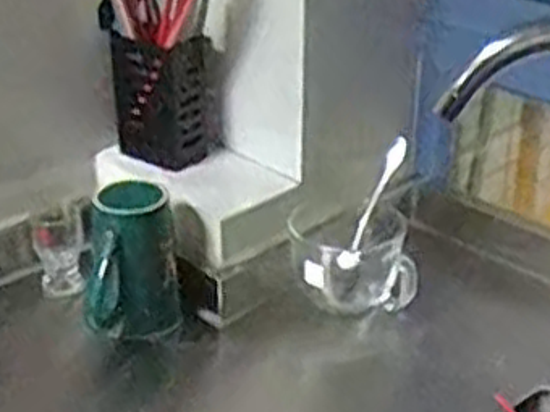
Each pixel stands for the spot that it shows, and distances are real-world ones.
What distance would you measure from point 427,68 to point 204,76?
0.697ft

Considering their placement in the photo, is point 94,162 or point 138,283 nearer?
point 138,283

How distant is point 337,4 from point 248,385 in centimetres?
36.1

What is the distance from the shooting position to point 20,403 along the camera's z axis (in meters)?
0.945

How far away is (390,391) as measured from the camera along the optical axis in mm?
946

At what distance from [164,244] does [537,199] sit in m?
0.499

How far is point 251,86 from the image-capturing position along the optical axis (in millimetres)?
989

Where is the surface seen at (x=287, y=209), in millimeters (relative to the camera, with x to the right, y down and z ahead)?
(11, 3, 951)

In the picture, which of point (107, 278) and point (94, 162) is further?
point (94, 162)

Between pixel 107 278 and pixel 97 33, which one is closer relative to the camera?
pixel 107 278

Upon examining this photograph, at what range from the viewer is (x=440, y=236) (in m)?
1.034

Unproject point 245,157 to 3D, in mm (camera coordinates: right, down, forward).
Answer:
(-29, -47, 1003)

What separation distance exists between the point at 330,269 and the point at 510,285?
0.532 ft

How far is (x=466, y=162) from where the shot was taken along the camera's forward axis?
3.737ft

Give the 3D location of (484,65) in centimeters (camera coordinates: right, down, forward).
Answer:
(14.1, -9.5, 71.1)

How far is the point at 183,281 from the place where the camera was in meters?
0.913

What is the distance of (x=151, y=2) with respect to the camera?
3.468 feet

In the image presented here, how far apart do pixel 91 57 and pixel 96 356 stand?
30.4cm

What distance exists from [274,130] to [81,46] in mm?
207

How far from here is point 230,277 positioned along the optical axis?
0.923 metres

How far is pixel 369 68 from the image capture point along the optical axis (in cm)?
98.5
